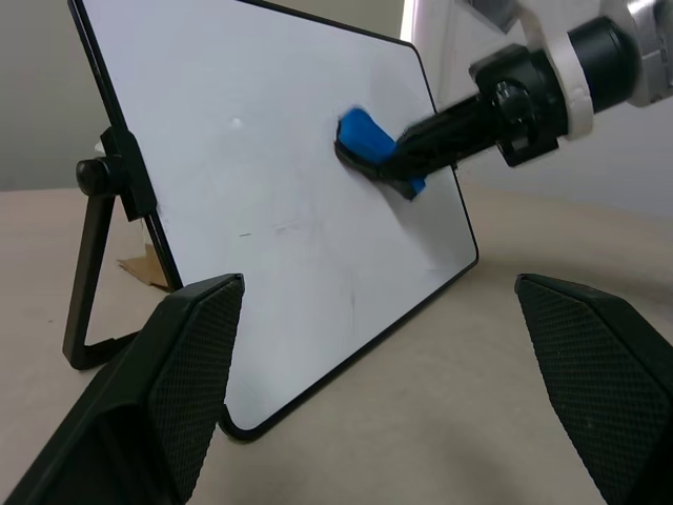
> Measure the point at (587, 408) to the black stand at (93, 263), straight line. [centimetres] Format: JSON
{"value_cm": 19.1}
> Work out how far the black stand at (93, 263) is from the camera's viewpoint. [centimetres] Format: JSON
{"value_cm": 18.4}
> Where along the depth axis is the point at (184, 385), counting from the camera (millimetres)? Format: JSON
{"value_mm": 69}
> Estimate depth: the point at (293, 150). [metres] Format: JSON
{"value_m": 0.228}
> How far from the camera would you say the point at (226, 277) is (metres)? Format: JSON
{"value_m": 0.097}
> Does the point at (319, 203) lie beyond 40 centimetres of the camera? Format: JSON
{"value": false}
